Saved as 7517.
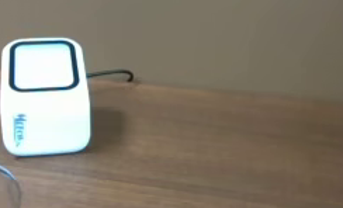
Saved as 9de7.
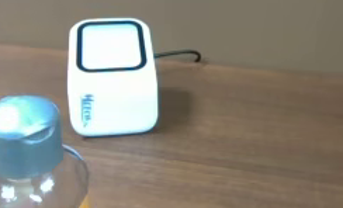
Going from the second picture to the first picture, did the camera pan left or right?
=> Right
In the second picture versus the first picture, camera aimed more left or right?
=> Left
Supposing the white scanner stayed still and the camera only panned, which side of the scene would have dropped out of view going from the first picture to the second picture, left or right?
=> Right
